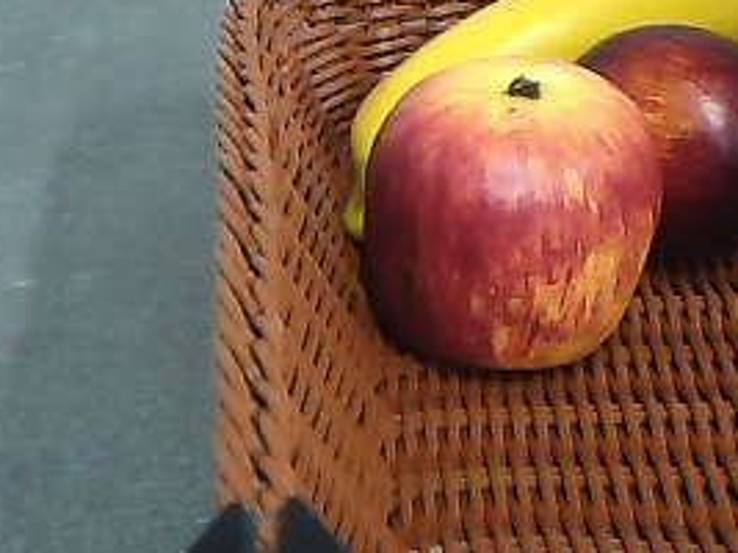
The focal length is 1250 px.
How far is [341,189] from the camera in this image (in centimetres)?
36.7

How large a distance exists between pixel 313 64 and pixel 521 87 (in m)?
0.11

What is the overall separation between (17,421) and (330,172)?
4.50 inches

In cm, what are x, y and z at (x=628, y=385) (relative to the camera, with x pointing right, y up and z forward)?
(6.4, -2.7, 31.8)

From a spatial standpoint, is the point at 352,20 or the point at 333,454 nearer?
the point at 333,454

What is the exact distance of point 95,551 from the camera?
281mm

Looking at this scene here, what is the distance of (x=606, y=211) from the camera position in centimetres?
28.5

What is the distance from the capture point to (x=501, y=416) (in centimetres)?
30.8

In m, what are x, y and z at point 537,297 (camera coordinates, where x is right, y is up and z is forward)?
(0.038, -0.005, 0.290)

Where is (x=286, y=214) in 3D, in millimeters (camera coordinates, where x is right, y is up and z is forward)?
(-20, 15, 295)

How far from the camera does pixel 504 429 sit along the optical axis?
30.3 centimetres

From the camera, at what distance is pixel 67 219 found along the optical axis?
1.297 ft

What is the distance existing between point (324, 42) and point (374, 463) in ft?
0.53

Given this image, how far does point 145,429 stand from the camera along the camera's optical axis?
31.4 centimetres

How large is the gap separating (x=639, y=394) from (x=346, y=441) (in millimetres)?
86

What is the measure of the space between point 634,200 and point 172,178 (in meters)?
0.18

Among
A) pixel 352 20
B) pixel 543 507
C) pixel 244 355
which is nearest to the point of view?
pixel 244 355

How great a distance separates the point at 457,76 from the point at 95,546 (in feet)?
0.45

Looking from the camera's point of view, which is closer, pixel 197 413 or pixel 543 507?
pixel 543 507

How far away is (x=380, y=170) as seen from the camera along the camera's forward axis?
29.8 cm

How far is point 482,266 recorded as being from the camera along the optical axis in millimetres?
286

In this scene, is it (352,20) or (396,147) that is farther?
(352,20)

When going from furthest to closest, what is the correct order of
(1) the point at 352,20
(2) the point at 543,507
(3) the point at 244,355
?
(1) the point at 352,20, (2) the point at 543,507, (3) the point at 244,355
